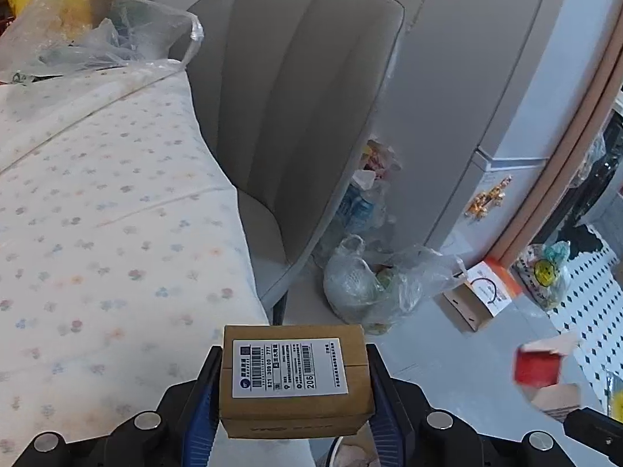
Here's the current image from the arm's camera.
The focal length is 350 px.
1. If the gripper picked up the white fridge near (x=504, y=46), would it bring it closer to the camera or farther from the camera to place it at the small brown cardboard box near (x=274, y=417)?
closer
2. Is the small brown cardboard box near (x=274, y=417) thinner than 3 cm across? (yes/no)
no
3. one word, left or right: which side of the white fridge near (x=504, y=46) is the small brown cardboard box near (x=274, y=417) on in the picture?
left
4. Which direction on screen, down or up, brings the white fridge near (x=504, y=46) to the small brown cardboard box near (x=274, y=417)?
down
